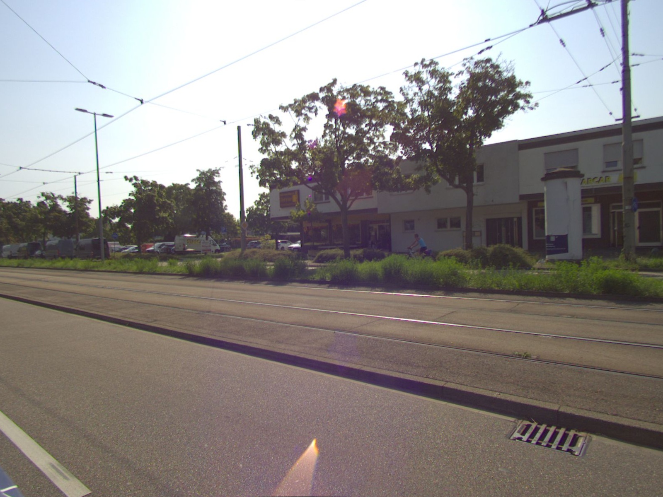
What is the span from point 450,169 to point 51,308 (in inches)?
692

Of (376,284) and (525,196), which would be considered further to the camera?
(525,196)

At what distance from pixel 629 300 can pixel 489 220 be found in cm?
2175

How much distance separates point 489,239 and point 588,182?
7.22 meters

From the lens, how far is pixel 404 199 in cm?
3100

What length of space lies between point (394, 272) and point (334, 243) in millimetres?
25783

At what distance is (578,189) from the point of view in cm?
1883

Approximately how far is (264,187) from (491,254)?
13135 millimetres

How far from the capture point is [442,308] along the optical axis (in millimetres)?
8607

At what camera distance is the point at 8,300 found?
1314cm

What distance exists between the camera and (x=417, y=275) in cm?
1194

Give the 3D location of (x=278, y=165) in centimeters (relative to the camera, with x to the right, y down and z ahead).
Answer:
(-310, -465, 2369)

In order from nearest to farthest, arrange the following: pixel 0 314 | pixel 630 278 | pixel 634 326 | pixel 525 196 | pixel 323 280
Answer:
pixel 634 326 < pixel 630 278 < pixel 0 314 < pixel 323 280 < pixel 525 196

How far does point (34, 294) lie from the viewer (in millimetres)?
13833

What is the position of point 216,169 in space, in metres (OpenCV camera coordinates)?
(-12.85, -8.57, 45.41)

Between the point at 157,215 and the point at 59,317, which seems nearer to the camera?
the point at 59,317

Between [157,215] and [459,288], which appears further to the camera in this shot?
[157,215]

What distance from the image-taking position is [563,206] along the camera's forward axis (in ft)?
61.9

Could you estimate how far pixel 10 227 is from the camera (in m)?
65.6

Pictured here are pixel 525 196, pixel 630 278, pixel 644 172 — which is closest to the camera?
pixel 630 278

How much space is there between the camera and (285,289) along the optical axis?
42.5ft

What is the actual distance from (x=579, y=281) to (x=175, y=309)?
9.32m

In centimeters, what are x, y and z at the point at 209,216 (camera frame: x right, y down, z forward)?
(-1378, -350, 4562)
